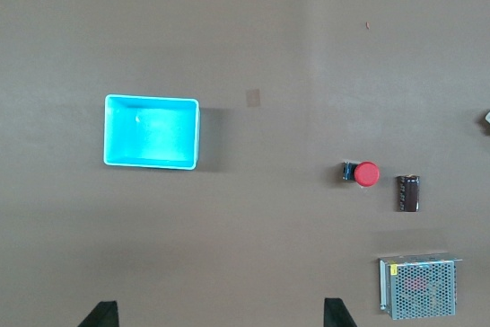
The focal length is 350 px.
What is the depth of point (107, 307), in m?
0.141
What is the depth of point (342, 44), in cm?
59.1
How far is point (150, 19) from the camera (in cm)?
58.8
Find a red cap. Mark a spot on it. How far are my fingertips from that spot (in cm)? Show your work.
Where the fingertips would meet: at (223, 308), depth: about 16.4 cm
Red cap: at (366, 172), depth: about 53.3 cm
Forward = object depth - fingertip depth = 53.3 - 16.4 = 36.9 cm
Right of the fingertips: about 19.7 cm
Down from the fingertips: about -6.8 cm
Straight-line distance = sqrt(forward^2 + right^2 + down^2) = sqrt(36.9^2 + 19.7^2 + (-6.8)^2) = 42.4 cm
